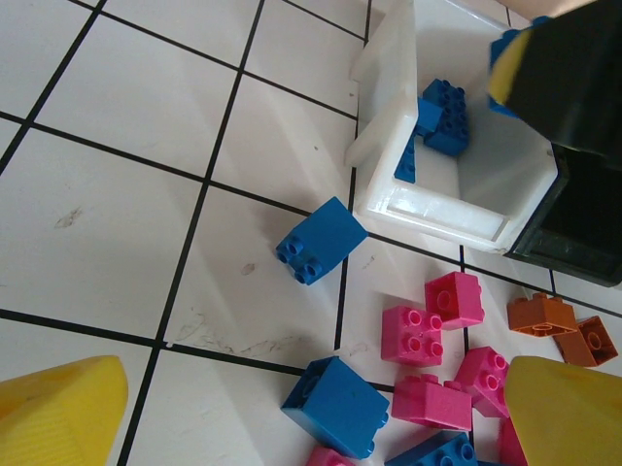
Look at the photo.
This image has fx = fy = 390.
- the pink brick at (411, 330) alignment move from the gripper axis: 2.4 in to the right, 3.3 in down
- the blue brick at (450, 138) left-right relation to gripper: right
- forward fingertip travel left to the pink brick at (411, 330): 4.5 in
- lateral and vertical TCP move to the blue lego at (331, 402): 0.4 in to the right, 3.2 in down
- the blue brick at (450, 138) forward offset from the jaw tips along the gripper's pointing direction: 10.0 in
